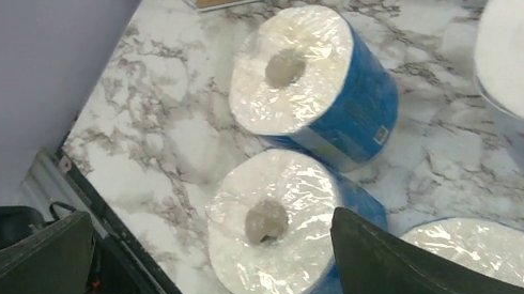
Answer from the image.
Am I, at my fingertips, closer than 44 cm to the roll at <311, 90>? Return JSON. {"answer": true}
